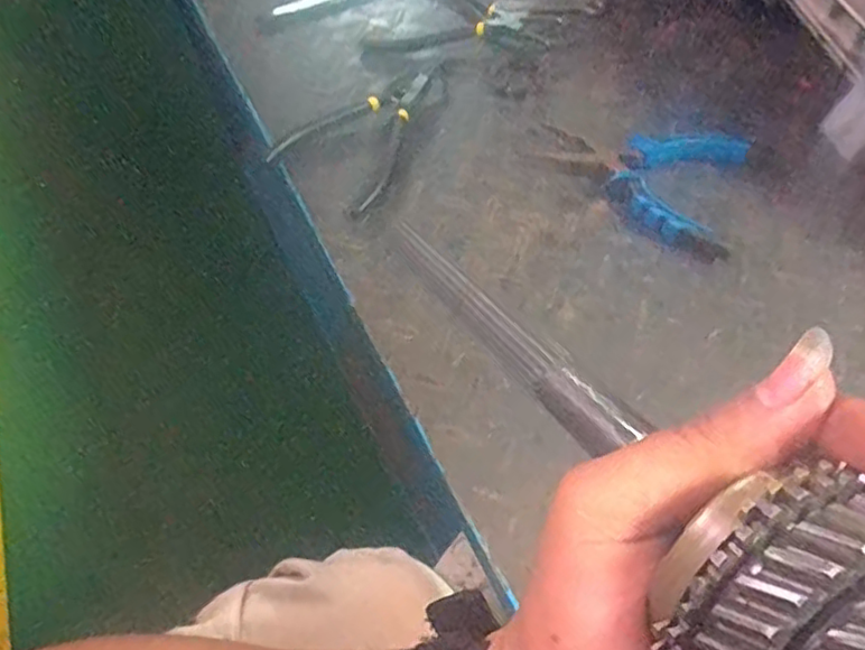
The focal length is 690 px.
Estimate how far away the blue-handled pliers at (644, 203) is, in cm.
46.6
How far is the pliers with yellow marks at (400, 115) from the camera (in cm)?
51.1
